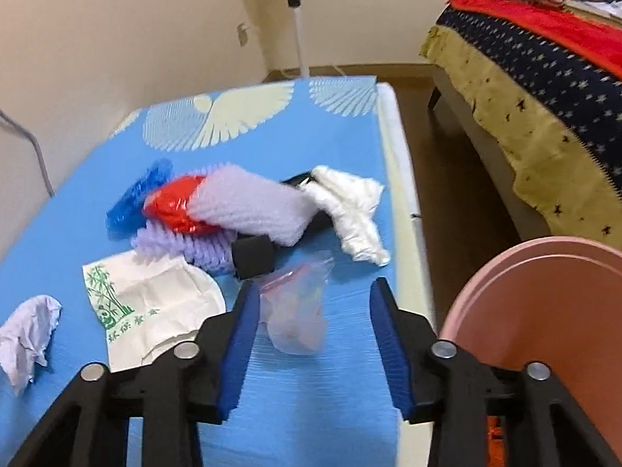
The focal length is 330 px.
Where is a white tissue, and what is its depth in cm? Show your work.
Position in the image: (350, 198)
Edge pixels: (326, 166), (390, 256)
Apparent size = sqrt((390 - 326)^2 + (256 - 166)^2) = 110 px
True size: about 8.0 cm
Depth = focal length * true size / apparent size = 330 * 8.0 / 110 = 24.0 cm
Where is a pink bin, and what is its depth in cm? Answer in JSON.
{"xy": [575, 306], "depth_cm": 22.7}
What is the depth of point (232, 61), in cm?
107.4
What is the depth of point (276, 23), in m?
1.33
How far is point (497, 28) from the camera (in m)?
0.50
